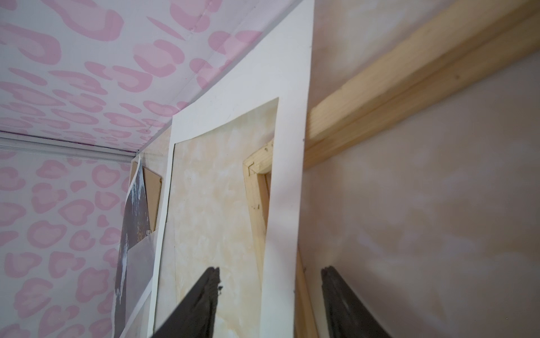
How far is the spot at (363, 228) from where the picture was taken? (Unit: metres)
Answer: 0.094
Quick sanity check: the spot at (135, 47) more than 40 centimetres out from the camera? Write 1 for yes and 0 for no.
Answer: 0
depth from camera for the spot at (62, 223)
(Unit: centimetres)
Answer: 54.9
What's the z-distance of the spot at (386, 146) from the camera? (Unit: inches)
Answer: 3.6
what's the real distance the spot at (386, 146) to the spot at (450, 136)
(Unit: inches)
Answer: 0.9
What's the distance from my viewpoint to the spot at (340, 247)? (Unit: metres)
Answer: 0.101
